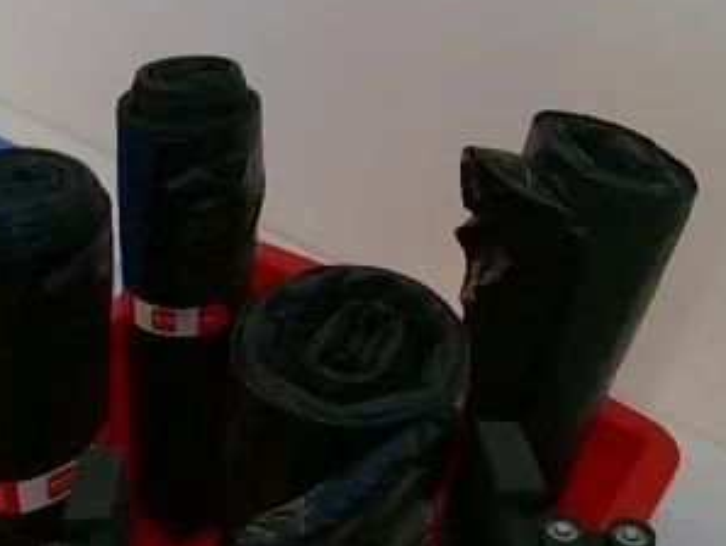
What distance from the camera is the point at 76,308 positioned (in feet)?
0.651

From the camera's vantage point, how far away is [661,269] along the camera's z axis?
233 mm

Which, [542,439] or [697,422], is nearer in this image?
[542,439]

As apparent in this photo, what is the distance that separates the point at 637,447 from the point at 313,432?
172 millimetres

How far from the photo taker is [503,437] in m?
0.167

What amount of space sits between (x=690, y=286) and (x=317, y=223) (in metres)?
0.186

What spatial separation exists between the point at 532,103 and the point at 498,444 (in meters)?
0.243

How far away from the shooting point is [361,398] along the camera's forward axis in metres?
0.156

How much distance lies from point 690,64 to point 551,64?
0.053 metres

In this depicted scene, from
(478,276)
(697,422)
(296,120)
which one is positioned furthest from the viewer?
(296,120)

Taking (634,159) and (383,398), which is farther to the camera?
(634,159)

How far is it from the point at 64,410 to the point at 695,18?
24.8cm

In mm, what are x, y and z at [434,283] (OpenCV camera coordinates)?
(33, 4, 462)

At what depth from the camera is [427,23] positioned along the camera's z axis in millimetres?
398

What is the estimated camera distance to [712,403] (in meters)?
0.399

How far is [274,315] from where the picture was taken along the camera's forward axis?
170 mm

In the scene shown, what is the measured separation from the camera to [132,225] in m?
0.270

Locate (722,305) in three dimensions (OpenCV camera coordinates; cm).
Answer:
(13.5, 1.2, 37.8)

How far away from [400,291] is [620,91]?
8.54 inches

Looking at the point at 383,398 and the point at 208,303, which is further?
the point at 208,303

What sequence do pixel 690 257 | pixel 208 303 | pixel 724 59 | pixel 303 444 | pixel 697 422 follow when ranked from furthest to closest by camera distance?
pixel 697 422 → pixel 690 257 → pixel 724 59 → pixel 208 303 → pixel 303 444

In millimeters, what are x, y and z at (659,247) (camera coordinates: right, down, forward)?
(67, -6, 226)

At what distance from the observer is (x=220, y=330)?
285 millimetres
